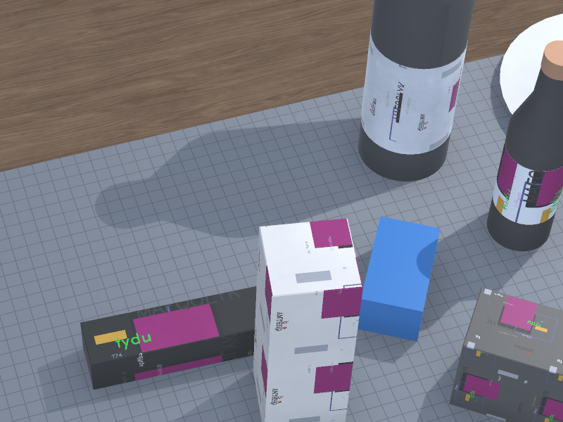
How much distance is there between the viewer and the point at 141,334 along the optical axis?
51.56 inches

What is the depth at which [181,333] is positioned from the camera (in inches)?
51.65

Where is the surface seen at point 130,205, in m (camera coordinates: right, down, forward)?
(-0.142, -0.005, 1.450)

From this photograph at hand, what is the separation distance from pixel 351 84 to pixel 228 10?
11.28 inches

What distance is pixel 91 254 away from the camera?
4.633 ft

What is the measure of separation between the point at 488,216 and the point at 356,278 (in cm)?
33.0

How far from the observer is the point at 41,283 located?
139.0 cm

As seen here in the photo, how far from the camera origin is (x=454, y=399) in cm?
131.6

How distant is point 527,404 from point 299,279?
0.260 m

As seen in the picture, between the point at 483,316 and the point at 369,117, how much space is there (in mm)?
259

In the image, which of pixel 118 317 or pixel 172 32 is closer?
pixel 118 317

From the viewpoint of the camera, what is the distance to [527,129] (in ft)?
4.335

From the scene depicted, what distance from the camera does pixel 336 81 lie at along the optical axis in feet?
8.935

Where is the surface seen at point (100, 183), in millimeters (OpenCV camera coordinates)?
(-173, -27, 1466)

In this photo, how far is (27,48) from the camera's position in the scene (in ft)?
9.010

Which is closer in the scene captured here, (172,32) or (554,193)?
(554,193)
